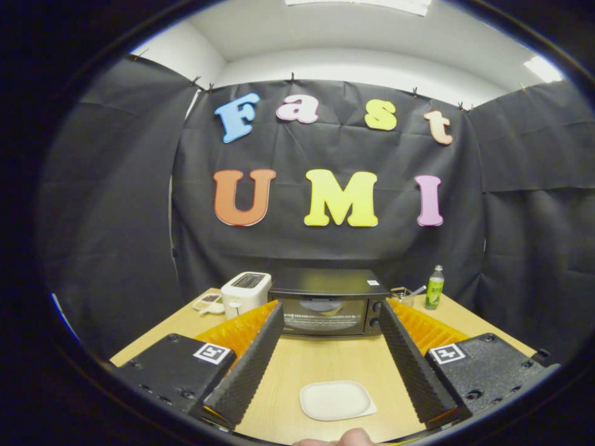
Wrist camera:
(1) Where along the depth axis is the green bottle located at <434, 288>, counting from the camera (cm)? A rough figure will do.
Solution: Estimated at 59 cm.
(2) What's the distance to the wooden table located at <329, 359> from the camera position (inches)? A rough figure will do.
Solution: Looks like 15 in.
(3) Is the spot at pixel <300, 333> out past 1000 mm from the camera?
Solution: No
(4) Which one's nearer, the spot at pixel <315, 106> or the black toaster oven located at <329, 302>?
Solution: The black toaster oven located at <329, 302>, it seems.
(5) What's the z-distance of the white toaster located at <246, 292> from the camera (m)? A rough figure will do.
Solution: Roughly 0.53 m.
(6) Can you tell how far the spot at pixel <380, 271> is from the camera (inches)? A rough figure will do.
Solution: Depth: 35 in.
